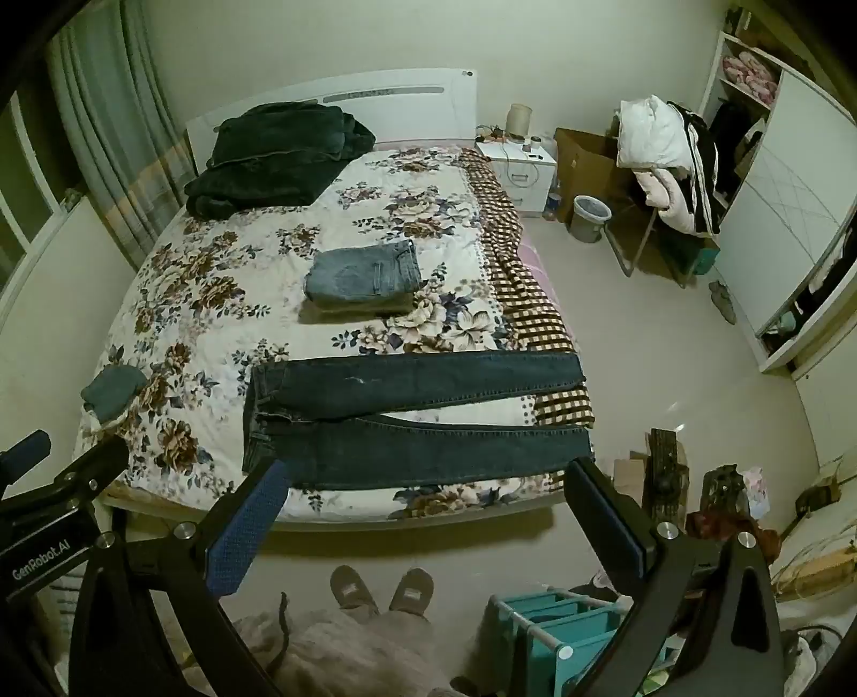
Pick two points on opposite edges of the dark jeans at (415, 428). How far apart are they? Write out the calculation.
True size ≈ 39.4 cm
Edge pixels: (412, 354), (418, 485)
Size in the image = √((418 - 412)² + (485 - 354)²) = 131 px
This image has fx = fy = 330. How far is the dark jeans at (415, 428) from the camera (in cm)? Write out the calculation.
Distance = focal length · true size / size in the image = 330 · 39.4 / 131 = 99.3 cm
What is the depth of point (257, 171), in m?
1.40
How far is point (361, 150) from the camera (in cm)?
178.1
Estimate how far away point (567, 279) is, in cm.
205.2
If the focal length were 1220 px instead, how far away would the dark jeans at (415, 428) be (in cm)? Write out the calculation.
Distance = focal length · true size / size in the image = 1220 · 39.4 / 131 = 366.9 cm
